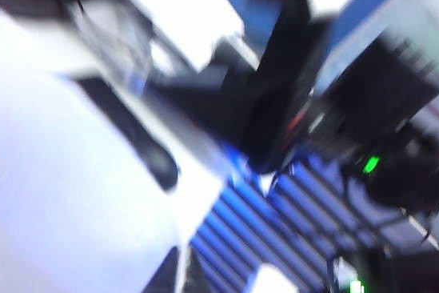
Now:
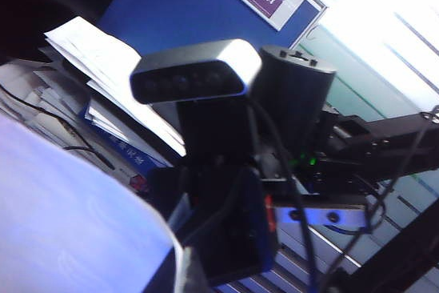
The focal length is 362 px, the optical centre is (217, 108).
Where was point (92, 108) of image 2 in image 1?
[153, 42]
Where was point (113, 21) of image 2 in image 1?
out of view
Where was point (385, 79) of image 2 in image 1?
out of view
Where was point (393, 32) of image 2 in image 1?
out of view
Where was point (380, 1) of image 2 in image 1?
out of view
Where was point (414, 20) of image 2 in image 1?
out of view
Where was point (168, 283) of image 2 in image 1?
on the gripper
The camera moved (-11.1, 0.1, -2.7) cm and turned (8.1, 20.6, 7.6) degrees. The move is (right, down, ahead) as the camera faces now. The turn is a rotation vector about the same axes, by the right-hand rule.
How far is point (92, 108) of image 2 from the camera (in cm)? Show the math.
Match in image 1: (153, 42)
Lens distortion: small
With the camera's turn undone = (153, 42) rotated by (-8.1, -20.6, -7.6) degrees = (-1, 108)
Disparity in x = -1 − 92 = -93 px
Pixels from centre = -1 − 217 = -218 px
Depth = (focal length × move right − pixels from centre × move ahead) ÷ disparity = (362 × (-11.1) − (-218) × (-2.7)) ÷ (-93) = (-4018.2 − 588.6) ÷ (-93) = -4606.8 ÷ (-93) = 49.5 cm
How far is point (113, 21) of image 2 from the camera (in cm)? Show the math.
Match in image 1: out of view, so can't triangulate
Depth by eye ≈ 71.8 cm
